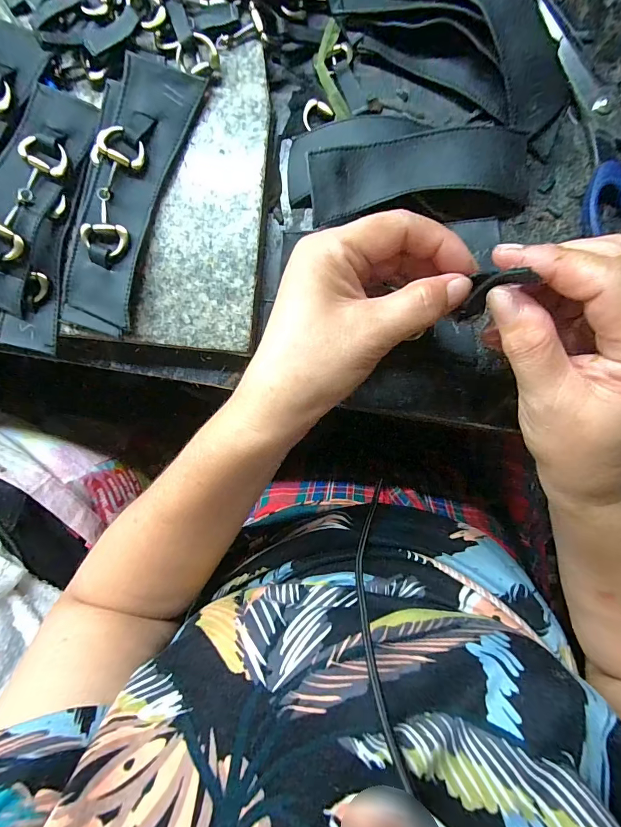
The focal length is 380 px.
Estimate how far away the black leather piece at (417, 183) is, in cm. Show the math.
Edge pixels: (311, 188), (526, 169)
Physical size ~ 12.7 cm
Size in pixels = sqrt((526 - 311)**2 + (188 - 169)**2) = 216 px
Distance from the camera = focal length * physical size / size in pixels = 380 * 12.7 / 216 = 22.3 cm
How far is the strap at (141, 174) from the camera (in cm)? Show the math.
Edge pixels: (165, 62), (77, 327)
Physical size ~ 16.7 cm
Size in pixels = sqrt((165 - 77)**2 + (327 - 62)**2) = 279 px
Distance from the camera = focal length * physical size / size in pixels = 380 * 16.7 / 279 = 22.7 cm
